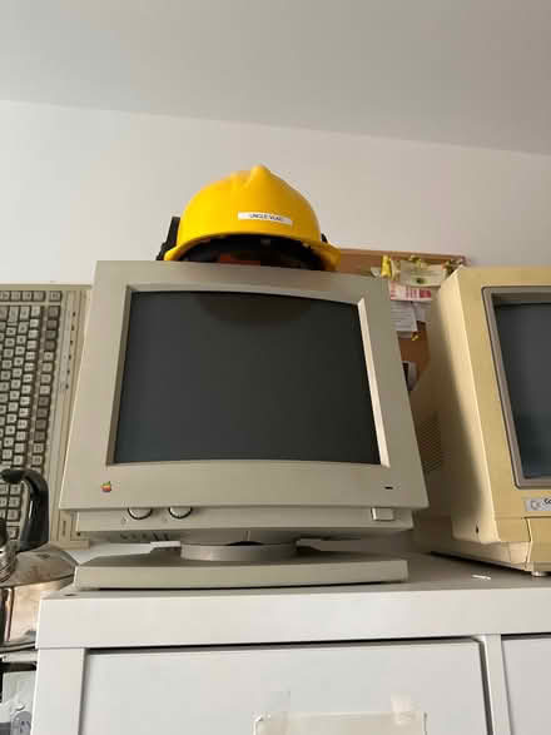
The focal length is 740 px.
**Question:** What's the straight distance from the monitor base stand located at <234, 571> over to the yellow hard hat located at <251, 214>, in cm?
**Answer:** I'd say 42.3 cm.

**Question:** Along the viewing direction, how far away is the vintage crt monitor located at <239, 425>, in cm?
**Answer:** 83.6 cm or so.

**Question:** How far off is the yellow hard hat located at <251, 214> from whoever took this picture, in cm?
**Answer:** 90.6 cm, roughly.

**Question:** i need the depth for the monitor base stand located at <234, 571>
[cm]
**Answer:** About 75.6 cm.

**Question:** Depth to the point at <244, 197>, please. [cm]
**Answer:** 92.2 cm, roughly.

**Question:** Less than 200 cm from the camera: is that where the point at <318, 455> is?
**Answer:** Yes.

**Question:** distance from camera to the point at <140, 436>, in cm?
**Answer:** Estimated at 81.7 cm.

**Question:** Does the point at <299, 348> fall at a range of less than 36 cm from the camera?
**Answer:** No.

